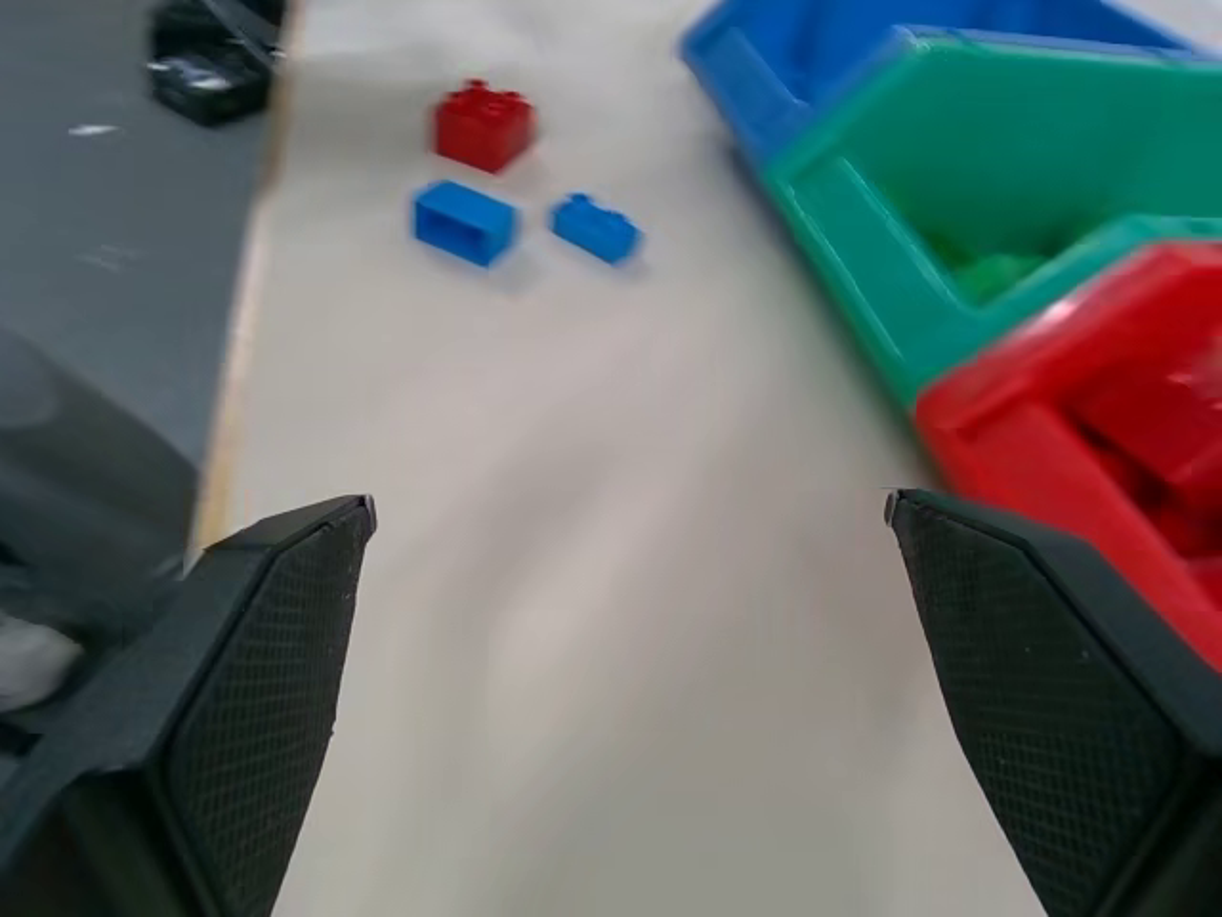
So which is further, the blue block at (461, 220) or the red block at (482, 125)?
The more distant is the red block.
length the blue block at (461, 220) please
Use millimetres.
It's about 35 mm long.
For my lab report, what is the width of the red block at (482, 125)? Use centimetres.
About 4.1 cm.
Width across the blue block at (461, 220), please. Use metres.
Best guess: 0.023 m.
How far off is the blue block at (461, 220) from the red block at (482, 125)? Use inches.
About 2.7 in apart.
